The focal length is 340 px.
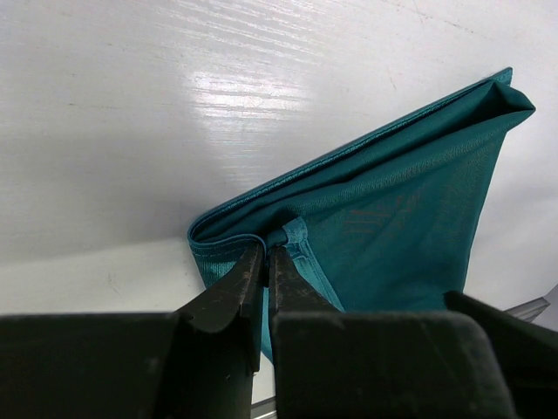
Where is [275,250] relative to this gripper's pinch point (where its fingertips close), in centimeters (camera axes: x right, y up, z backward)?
(0.4, 0.2, 1.5)

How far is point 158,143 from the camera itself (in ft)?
0.381

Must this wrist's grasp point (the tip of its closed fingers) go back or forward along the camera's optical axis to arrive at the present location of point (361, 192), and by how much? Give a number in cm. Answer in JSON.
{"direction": "forward", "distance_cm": 2.2}

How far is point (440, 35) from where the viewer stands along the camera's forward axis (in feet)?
0.455

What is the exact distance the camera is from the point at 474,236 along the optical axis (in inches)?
10.52

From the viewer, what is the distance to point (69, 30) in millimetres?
87

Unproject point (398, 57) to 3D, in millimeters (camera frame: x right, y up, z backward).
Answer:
(48, 64, -137)

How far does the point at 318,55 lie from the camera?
121 millimetres

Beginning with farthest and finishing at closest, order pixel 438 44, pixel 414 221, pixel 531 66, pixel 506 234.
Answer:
pixel 506 234 > pixel 414 221 > pixel 531 66 > pixel 438 44

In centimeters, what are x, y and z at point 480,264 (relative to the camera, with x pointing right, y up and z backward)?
(19.9, -5.0, -33.8)

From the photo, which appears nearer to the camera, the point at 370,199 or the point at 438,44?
the point at 438,44

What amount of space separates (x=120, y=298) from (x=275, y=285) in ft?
0.302

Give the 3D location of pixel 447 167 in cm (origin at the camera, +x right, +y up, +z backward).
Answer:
(9.6, 2.7, -19.5)

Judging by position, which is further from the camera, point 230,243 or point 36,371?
point 230,243

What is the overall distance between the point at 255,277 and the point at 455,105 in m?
0.134

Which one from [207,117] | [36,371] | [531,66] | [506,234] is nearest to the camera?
[36,371]

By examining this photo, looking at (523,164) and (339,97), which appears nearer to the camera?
(339,97)

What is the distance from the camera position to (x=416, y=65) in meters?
0.143

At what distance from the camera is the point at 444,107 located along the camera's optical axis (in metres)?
0.167

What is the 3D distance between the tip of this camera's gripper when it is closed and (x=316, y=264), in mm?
59

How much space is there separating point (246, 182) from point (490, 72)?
132 millimetres

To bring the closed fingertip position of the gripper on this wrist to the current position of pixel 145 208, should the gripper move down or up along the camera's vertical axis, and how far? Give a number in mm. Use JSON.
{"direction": "up", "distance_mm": 19}

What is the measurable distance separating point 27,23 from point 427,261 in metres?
0.264

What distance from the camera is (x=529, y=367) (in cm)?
21.8

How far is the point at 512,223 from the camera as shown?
30.4cm

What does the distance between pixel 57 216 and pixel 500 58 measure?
20.3 centimetres

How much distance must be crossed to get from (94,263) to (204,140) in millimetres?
67
